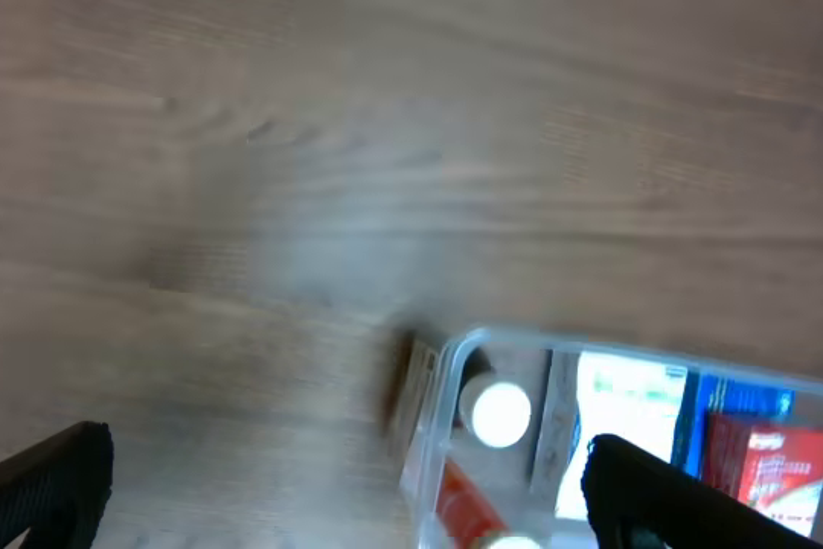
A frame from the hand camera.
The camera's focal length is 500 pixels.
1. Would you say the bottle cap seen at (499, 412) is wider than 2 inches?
No
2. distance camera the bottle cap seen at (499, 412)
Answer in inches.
9.2 inches
